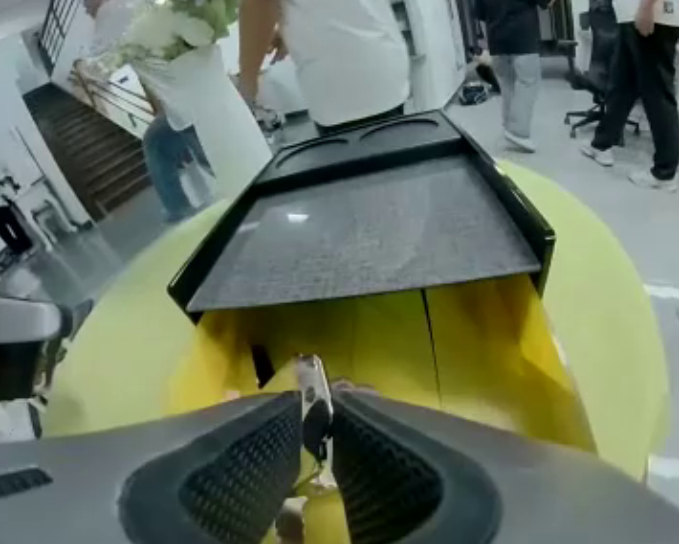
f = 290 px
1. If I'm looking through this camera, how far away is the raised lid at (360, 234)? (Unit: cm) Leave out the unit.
17.7
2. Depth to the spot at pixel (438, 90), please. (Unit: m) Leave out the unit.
2.995
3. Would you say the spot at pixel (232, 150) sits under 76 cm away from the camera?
yes
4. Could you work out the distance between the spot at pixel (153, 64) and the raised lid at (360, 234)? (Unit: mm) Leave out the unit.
363
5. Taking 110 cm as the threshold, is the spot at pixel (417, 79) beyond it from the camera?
yes
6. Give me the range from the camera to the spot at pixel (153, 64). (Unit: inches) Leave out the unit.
11.0
